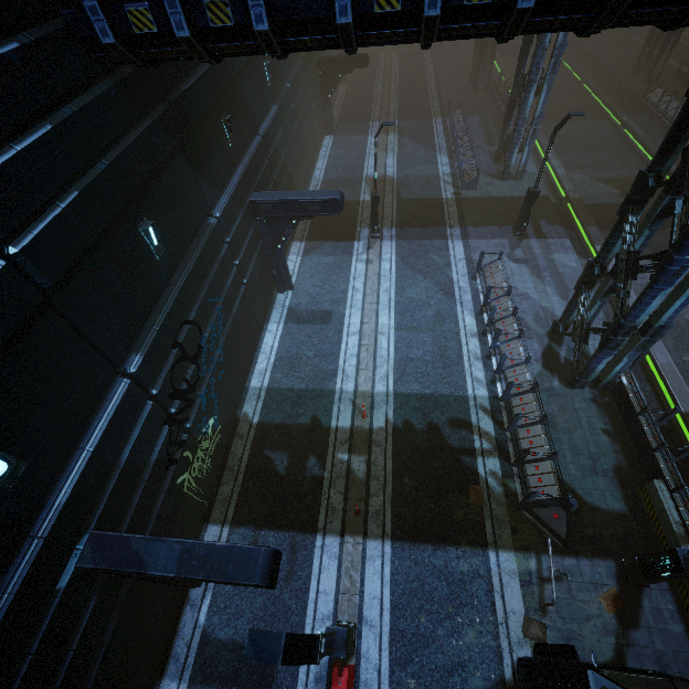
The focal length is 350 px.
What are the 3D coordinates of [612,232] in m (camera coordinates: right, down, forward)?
(8.25, -3.45, 10.84)

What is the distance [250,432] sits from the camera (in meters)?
13.1

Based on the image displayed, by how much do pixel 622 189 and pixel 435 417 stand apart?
21.3m

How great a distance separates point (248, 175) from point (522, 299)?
502 inches

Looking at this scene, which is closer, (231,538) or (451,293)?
(231,538)

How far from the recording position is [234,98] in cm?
1280

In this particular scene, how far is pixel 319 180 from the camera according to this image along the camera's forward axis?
24.1m

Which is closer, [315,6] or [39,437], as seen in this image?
[315,6]

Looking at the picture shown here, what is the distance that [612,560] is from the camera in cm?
969

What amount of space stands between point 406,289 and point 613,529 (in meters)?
11.5

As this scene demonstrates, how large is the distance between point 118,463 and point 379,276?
13504mm

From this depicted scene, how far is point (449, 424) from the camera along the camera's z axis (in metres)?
12.6

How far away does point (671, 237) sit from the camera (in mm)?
9870

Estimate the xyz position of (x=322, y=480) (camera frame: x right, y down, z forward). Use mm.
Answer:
(-714, 4542, 11731)

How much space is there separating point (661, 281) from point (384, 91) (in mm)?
33503

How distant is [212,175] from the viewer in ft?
37.3

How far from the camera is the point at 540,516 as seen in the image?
10303 millimetres

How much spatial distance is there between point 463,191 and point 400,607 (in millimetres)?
21422

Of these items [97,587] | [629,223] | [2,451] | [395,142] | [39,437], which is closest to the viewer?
[2,451]

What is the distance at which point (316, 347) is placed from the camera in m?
15.3

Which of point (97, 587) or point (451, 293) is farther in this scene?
point (451, 293)

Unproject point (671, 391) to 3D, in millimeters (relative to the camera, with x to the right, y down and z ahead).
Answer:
(12150, 1742, 12976)

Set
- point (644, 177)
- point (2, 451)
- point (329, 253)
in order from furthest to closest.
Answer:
point (329, 253), point (644, 177), point (2, 451)
